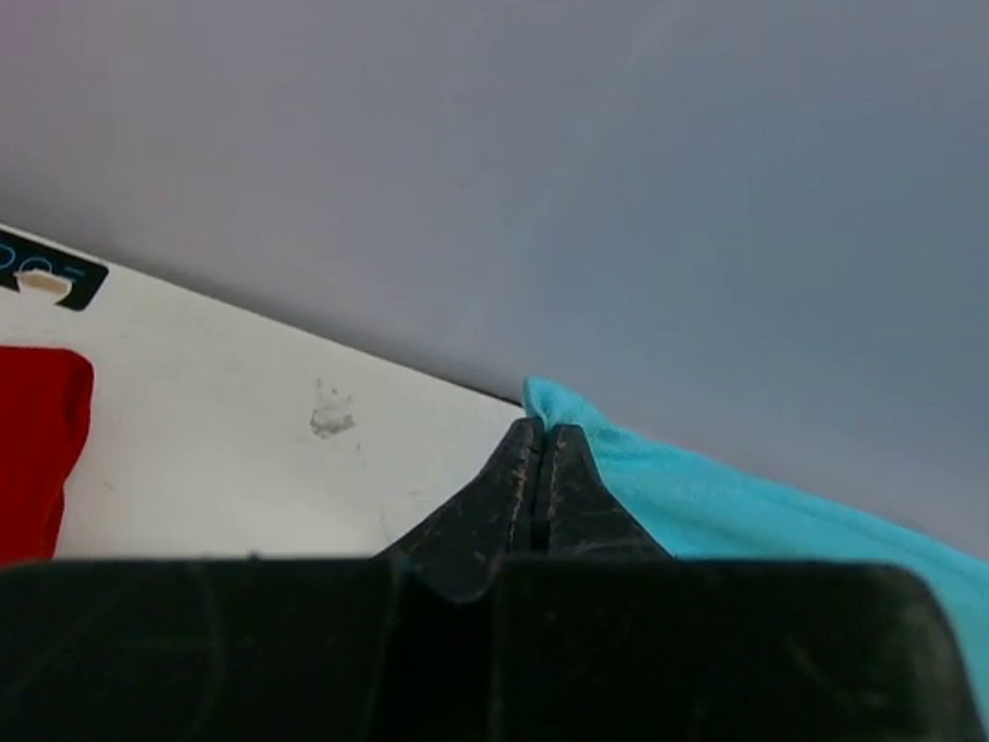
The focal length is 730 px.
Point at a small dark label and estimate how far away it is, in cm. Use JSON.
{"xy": [34, 266], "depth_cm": 41.8}
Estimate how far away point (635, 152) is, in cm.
31.9
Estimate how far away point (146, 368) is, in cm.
41.9
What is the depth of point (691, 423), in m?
0.519
